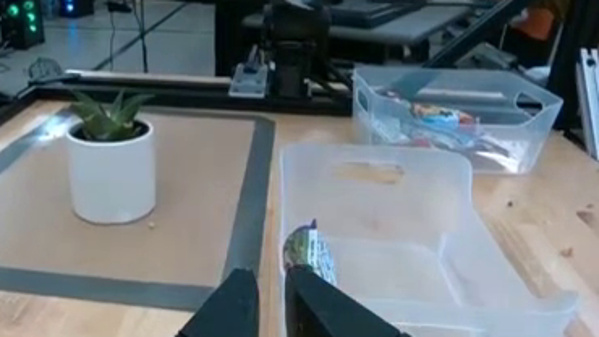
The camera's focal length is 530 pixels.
How far into the scene is the spot at column 264, row 203, counting from the camera (millimetres)? Return JSON.
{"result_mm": 494}
What's the distance to the spot at column 170, row 269 from the camera position (millimetres)? Return JSON.
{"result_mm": 380}
From the camera's point of view, which is nearer: the spot at column 99, row 177 or the spot at column 433, row 107? Return JSON.
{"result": "spot at column 99, row 177"}
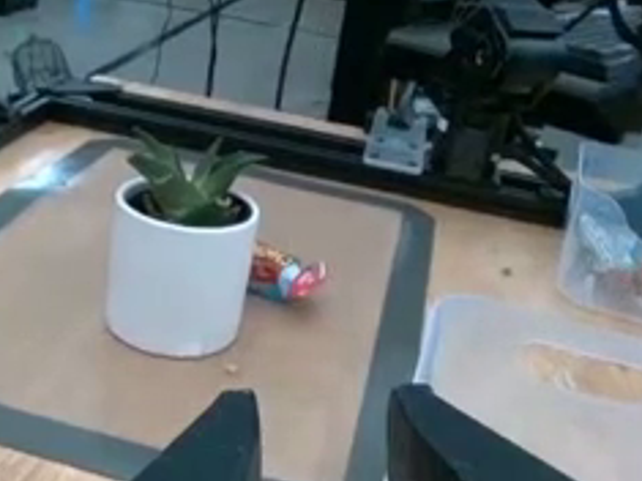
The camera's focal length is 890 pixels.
How far into the scene is the spot at column 490, row 362, counting from the camera (millimetres)? Return JSON.
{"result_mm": 401}
What's the distance to the spot at column 457, row 250 from the camera position (millimetres)? Return JSON.
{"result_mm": 667}
From the camera's point of view, which is nearer: the spot at column 463, row 269 or the spot at column 148, row 348? Return JSON.
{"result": "spot at column 148, row 348"}
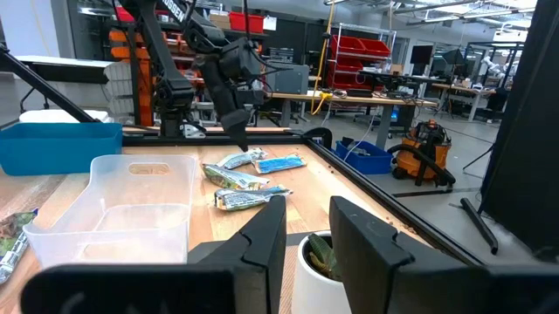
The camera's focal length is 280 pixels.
How far into the scene is the spot at column 514, row 119, counting from the camera (millimetres)? Return JSON.
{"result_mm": 2052}
What's the distance to the spot at column 395, row 286 from the camera position (millimetres)? Return JSON.
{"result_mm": 59}
From the camera's point of view, which is nearer: the spot at column 521, row 136 or the spot at column 310, row 211? Return JSON.
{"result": "spot at column 310, row 211"}
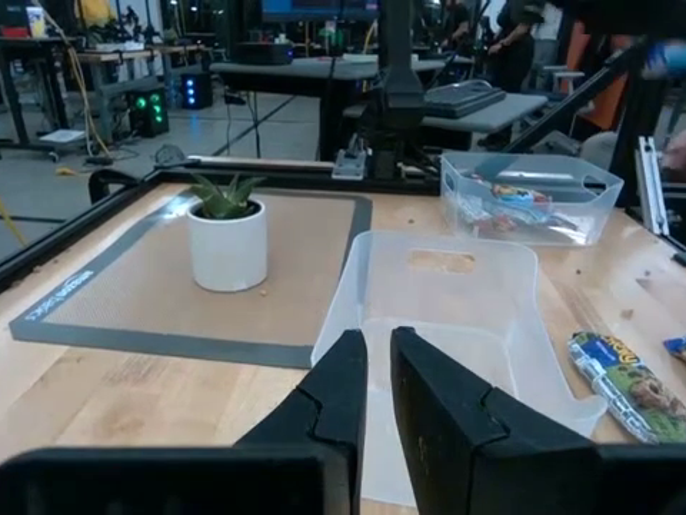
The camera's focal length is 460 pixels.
How far into the scene is the spot at column 227, row 332, counting from the camera (millimetres)? Return JSON.
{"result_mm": 387}
What's the distance to the spot at column 217, row 279 from the camera position (millimetres)? Return JSON.
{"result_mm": 442}
From the camera's point of view, which is nearer: the spot at column 63, row 122 or the spot at column 326, row 97? Return JSON.
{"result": "spot at column 326, row 97"}
